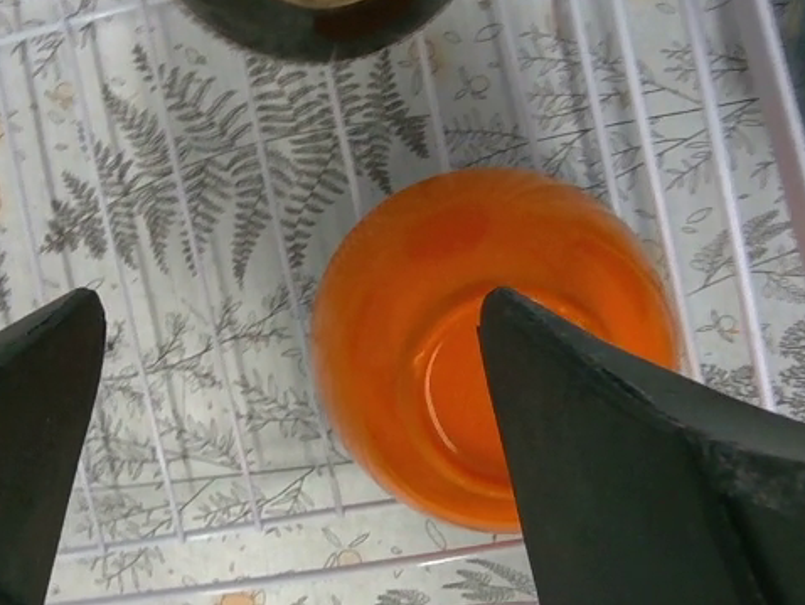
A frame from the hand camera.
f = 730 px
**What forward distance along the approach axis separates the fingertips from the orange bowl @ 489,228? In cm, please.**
4.6 centimetres

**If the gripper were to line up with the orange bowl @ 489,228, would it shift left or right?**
Right

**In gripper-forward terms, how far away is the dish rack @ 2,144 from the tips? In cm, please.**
12.8 centimetres

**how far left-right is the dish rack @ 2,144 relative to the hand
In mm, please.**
Left by 117 millimetres

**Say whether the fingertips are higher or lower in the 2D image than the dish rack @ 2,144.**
Lower

